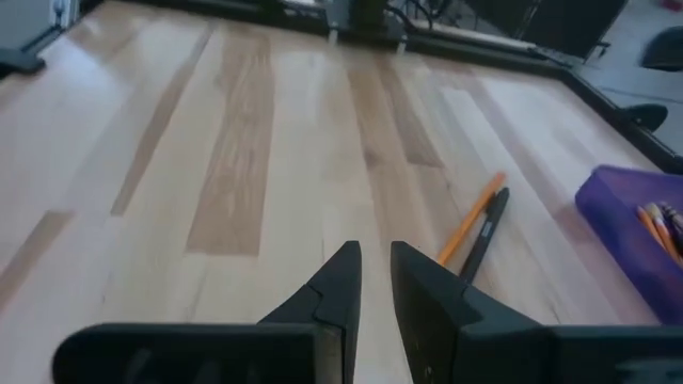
Looking at this frame, how far are the fingertips from the orange pencil at (494, 185)?
26.4cm
